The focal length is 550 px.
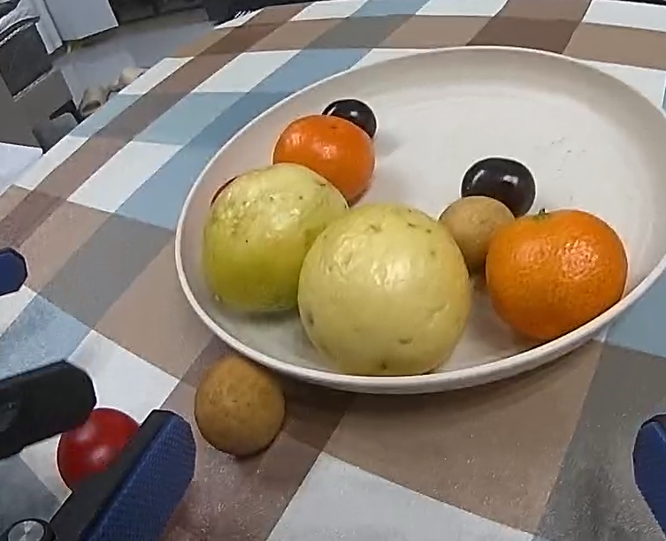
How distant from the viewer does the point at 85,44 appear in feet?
9.000

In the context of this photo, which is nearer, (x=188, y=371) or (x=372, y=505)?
(x=372, y=505)

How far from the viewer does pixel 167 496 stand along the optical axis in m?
0.102

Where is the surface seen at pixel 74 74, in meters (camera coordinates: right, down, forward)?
(-1.313, -0.953, 2.356)

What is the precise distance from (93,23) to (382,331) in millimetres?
3069

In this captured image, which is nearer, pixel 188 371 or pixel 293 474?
pixel 293 474

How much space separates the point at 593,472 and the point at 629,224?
0.306 ft

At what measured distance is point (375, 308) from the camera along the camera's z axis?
5.10 inches

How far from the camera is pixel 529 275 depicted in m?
0.131

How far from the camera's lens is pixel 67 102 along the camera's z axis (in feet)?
5.229

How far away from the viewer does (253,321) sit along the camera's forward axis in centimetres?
18.4

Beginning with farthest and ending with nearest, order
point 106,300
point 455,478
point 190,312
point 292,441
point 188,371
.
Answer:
point 106,300 > point 190,312 > point 188,371 > point 292,441 > point 455,478

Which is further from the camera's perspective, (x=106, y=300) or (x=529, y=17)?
(x=529, y=17)

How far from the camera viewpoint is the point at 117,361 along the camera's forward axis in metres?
0.207

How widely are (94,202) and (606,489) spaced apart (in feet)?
1.015

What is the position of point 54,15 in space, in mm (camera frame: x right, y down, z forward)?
(-1685, -1459, 2619)

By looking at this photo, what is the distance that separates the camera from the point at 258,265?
16.3 cm

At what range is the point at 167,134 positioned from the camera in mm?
348

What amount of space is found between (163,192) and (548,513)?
25.2 cm

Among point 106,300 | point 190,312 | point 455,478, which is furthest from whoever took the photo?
point 106,300

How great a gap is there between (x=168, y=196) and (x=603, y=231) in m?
0.228

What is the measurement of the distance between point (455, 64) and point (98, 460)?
235 mm

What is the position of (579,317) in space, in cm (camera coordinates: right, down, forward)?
(6.2, 1.2, 12.7)
